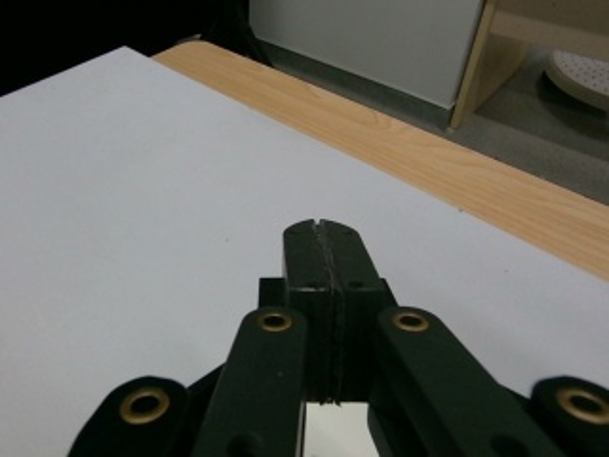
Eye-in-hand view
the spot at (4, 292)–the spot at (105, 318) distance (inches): 3
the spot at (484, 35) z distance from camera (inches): 48
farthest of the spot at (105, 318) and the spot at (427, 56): spot at (427, 56)
